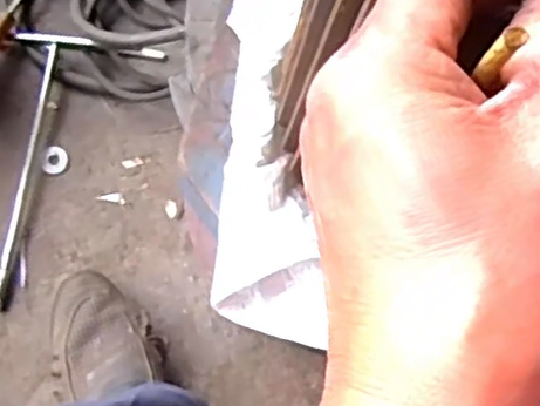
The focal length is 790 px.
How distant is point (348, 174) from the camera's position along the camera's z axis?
0.580 feet

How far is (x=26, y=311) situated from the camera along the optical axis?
2.404 feet

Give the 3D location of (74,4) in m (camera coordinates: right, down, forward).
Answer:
(-0.204, -0.206, 0.807)

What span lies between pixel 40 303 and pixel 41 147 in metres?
0.157

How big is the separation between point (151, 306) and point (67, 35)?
0.958 ft

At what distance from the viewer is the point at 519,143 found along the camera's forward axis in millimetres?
170

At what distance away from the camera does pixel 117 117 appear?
79.1 centimetres

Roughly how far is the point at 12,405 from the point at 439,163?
63.4cm

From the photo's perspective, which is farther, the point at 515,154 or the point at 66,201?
the point at 66,201

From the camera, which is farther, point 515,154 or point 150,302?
point 150,302

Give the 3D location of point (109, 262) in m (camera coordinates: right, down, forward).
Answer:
(-0.158, 0.058, 0.756)

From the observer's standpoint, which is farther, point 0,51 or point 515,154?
point 0,51

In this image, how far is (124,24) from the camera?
2.732 ft

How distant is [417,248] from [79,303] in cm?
57.5

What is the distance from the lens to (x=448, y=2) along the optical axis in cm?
19.0

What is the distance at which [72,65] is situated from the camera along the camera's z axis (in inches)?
31.23

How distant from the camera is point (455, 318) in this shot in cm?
16.5

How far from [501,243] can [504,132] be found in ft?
0.081

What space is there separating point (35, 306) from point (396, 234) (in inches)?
24.67

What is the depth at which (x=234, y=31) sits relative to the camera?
0.447 metres

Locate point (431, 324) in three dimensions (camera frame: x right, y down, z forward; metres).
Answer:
(0.033, 0.025, 0.167)
